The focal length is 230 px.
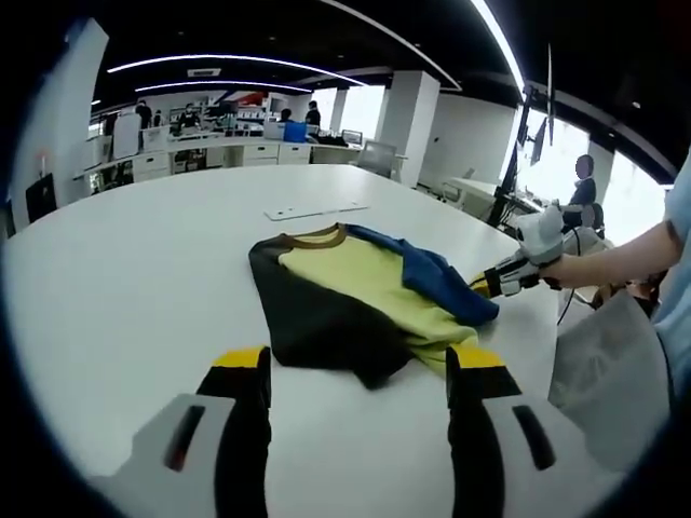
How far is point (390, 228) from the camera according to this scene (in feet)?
1.758

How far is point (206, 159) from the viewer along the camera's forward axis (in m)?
3.421

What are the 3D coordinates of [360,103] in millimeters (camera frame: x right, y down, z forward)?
(109, -4015, 5103)

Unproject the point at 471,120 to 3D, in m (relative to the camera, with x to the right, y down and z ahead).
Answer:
(2.510, -2.913, 3.869)

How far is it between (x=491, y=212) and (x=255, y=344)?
3.843 feet

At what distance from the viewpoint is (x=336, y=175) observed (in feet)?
3.116

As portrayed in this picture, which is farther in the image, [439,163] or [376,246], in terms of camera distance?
[439,163]

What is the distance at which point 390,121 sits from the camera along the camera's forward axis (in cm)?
402.4

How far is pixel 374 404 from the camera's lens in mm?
175

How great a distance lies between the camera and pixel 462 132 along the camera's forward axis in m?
4.081

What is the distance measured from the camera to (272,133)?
2430mm

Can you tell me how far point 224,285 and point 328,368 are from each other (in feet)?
0.585

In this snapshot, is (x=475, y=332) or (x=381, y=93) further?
(x=381, y=93)

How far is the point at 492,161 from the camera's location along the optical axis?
385.0cm

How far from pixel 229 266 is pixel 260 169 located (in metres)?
0.699

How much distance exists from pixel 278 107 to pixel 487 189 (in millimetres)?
4493

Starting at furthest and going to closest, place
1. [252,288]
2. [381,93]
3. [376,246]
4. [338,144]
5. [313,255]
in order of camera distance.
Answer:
[381,93], [338,144], [376,246], [313,255], [252,288]

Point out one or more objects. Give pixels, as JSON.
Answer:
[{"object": "broad white desk", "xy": [118, 281]}]
